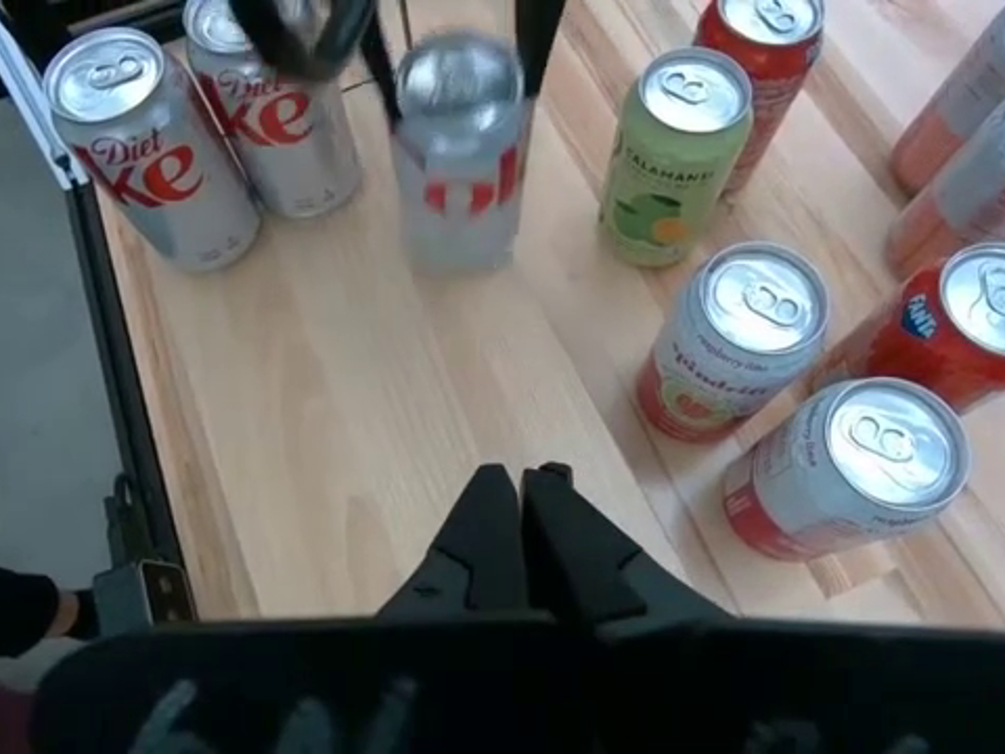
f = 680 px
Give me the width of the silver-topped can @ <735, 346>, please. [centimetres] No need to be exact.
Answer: 6
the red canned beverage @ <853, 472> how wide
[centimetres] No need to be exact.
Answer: 7
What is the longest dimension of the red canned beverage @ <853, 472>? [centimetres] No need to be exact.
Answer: 12
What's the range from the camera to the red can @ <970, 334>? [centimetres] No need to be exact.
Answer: 28
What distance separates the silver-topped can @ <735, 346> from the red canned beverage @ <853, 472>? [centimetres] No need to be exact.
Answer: 7
